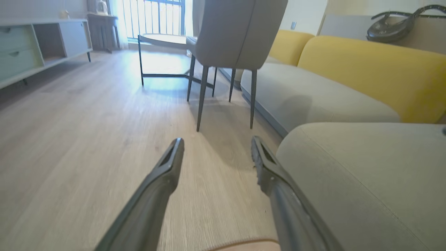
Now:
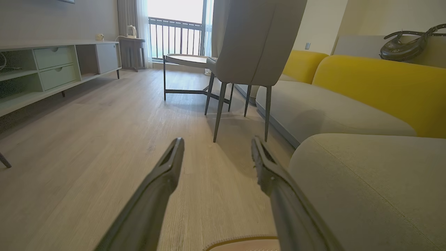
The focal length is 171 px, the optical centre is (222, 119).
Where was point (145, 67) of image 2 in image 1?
[120, 48]
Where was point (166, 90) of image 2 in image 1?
[143, 75]
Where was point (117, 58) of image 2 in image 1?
[86, 38]
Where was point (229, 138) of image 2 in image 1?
[213, 126]
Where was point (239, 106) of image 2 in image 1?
[224, 90]
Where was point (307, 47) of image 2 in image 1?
[292, 27]
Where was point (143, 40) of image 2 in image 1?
[115, 17]
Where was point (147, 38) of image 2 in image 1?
[120, 15]
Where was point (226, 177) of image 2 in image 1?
[210, 170]
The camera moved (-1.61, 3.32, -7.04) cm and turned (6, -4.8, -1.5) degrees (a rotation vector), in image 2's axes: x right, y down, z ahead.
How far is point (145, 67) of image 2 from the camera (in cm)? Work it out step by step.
Same point in image 1: (120, 48)
Lens distortion: small
With the camera's turn undone = (120, 48) rotated by (-6, 4.8, 1.5) degrees = (143, 69)
Shift in x = 143 − 145 = -2 px, too small to triangulate
Depth by eye ≈ 330.4 cm
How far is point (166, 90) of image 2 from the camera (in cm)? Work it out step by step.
Same point in image 1: (143, 75)
Lens distortion: small
With the camera's turn undone = (143, 75) rotated by (-6, 4.8, 1.5) degrees = (162, 93)
Shift in x = 162 − 166 = -4 px, too small to triangulate
Depth by eye ≈ 177.7 cm
